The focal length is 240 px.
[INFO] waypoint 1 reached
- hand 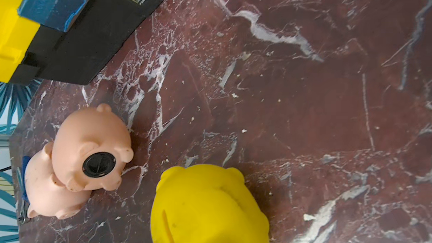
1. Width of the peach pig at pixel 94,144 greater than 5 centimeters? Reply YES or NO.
YES
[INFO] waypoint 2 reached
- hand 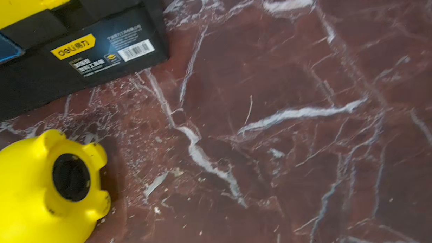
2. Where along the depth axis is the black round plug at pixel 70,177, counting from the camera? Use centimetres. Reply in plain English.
About 22.7 centimeters.
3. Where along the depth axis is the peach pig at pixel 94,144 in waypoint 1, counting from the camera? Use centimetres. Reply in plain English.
It's about 30.0 centimeters away.
